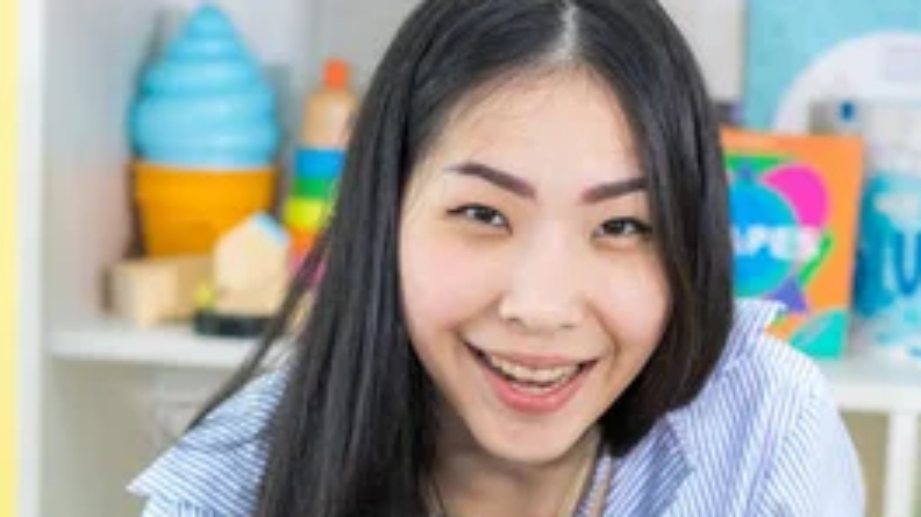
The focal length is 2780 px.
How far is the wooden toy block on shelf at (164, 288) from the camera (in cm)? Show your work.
Edge pixels: (107, 286), (208, 286)
Physical size ≈ 8.7 cm
Size in pixels = 208 − 107 = 101 px
Depth = focal length × physical size ÷ size in pixels = 2780 × 8.7 ÷ 101 = 239.5 cm
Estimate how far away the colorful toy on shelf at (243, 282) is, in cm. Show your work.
Edge pixels: (264, 213), (233, 336)
Physical size ≈ 10.8 cm
Size in pixels = √((264 − 233)² + (336 − 213)²) = 127 px
Depth = focal length × physical size ÷ size in pixels = 2780 × 10.8 ÷ 127 = 236.4 cm
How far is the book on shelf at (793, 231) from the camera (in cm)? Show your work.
Edge pixels: (824, 133), (817, 360)
Physical size ≈ 18.5 cm
Size in pixels = √((824 − 817)² + (360 − 133)²) = 227 px
Depth = focal length × physical size ÷ size in pixels = 2780 × 18.5 ÷ 227 = 226.6 cm
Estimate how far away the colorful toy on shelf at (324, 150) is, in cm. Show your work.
Edge pixels: (340, 59), (294, 268)
Physical size ≈ 18.6 cm
Size in pixels = √((340 − 294)² + (268 − 59)²) = 214 px
Depth = focal length × physical size ÷ size in pixels = 2780 × 18.6 ÷ 214 = 241.6 cm
